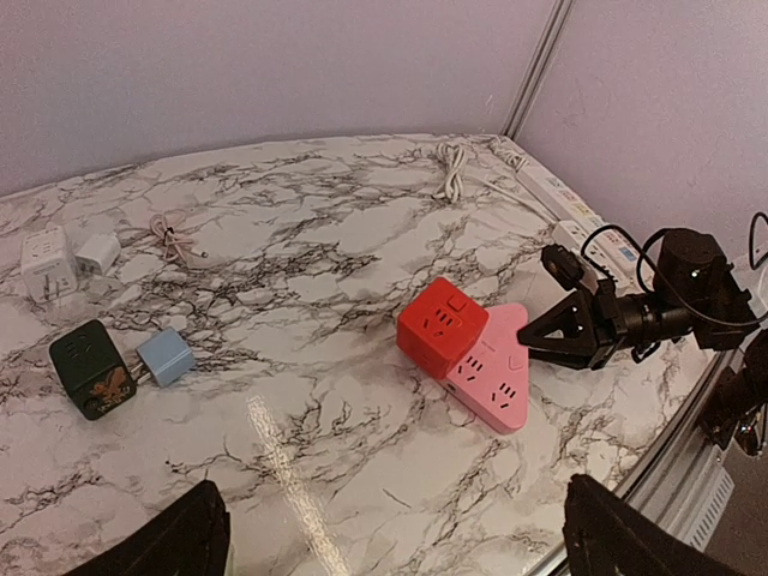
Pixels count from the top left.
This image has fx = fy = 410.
Input: Scanning the image from left to right, would you reach the pink triangular socket block near (x=489, y=378) before or after the gripper?
Output: After
Input: Relative to the pink triangular socket block near (x=489, y=378), is a rightward gripper move in the camera view a move toward or away from it?
Output: Toward
